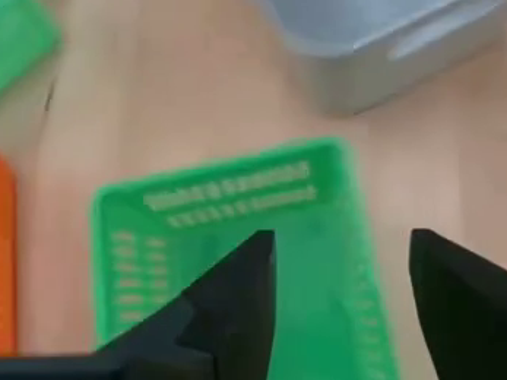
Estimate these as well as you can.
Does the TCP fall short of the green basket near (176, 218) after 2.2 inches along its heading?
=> Yes.
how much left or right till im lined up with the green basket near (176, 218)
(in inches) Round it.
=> Left by 3 inches.
